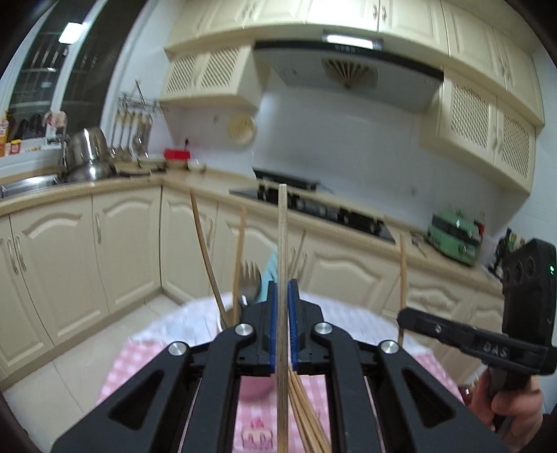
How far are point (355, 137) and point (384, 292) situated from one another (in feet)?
3.020

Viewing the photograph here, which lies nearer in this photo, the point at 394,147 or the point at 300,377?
the point at 300,377

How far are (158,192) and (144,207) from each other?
11.9 centimetres

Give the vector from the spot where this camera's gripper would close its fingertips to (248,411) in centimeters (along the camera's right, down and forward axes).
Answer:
(-3.9, 18.3, 6.4)

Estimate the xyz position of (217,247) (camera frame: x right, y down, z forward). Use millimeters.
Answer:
(-301, 67, 984)

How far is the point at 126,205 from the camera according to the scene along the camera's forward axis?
84.6cm

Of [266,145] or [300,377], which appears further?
[266,145]

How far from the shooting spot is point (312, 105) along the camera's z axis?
120.5 centimetres

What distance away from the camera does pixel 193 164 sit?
1.486 m

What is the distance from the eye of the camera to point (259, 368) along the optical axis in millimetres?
68

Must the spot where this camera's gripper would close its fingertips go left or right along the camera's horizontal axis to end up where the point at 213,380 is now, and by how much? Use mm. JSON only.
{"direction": "left", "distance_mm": 21}

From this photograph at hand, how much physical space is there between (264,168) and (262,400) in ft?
4.522

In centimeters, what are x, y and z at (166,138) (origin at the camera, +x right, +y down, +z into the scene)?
(-96.4, -79.8, 149.4)

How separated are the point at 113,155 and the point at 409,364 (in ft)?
5.545

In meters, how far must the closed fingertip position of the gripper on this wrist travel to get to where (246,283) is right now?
0.127

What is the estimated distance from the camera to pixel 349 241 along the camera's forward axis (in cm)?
76.2

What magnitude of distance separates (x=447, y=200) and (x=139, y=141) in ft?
7.143

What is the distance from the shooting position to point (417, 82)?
0.633 m

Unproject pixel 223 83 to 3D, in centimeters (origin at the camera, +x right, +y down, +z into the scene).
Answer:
(-35.0, -91.5, 104.0)

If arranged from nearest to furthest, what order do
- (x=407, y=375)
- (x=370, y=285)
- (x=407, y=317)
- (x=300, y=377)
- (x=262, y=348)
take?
(x=407, y=375), (x=262, y=348), (x=407, y=317), (x=300, y=377), (x=370, y=285)

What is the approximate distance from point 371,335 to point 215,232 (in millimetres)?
799

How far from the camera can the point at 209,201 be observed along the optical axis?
3.096ft

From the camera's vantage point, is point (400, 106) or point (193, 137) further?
point (193, 137)

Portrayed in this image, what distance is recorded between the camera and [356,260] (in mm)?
770

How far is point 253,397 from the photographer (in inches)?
8.38

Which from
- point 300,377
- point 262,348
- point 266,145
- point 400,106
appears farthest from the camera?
point 266,145

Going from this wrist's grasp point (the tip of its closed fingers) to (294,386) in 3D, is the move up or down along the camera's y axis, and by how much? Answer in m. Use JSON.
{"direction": "down", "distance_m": 0.176}
